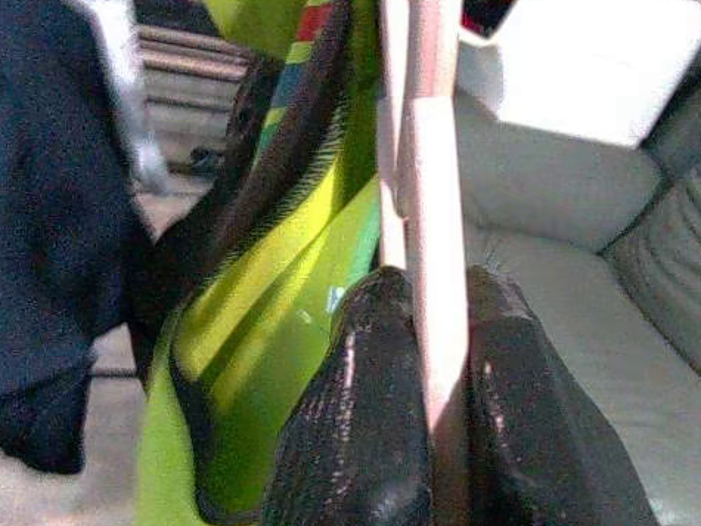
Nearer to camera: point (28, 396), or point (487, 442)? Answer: point (487, 442)
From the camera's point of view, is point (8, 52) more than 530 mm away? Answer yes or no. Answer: no
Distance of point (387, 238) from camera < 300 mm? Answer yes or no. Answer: yes
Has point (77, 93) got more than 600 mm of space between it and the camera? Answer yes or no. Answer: no
